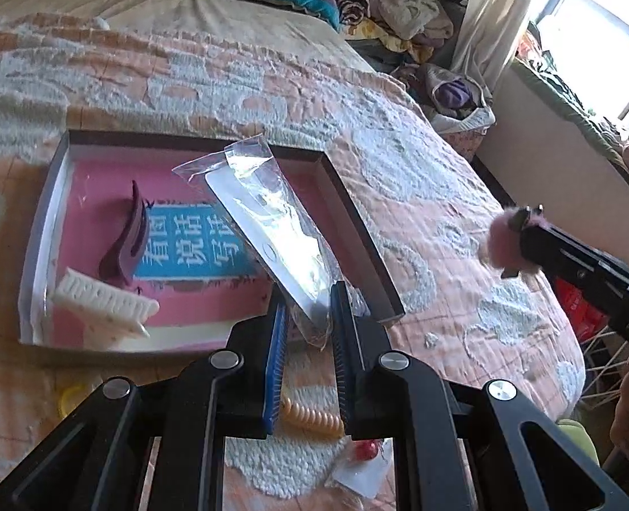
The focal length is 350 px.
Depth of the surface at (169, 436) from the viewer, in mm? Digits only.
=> 57
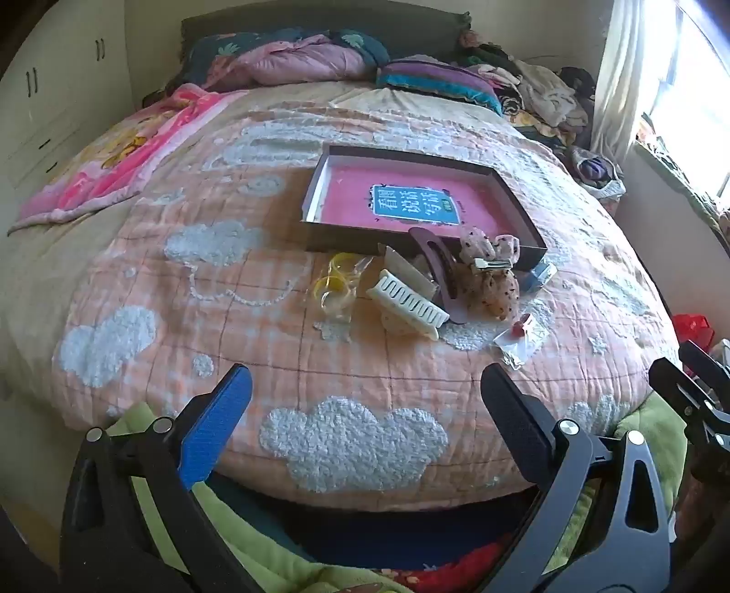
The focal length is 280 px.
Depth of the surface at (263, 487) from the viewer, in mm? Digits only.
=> 193
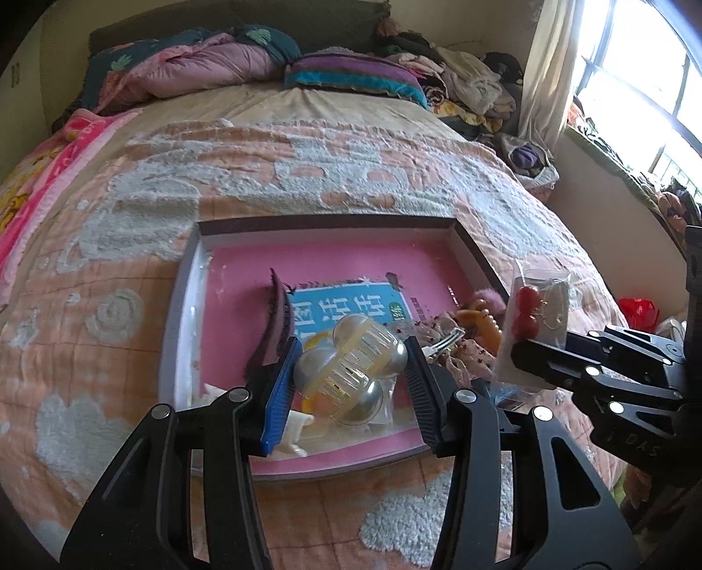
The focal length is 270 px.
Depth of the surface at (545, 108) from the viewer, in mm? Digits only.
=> 1122
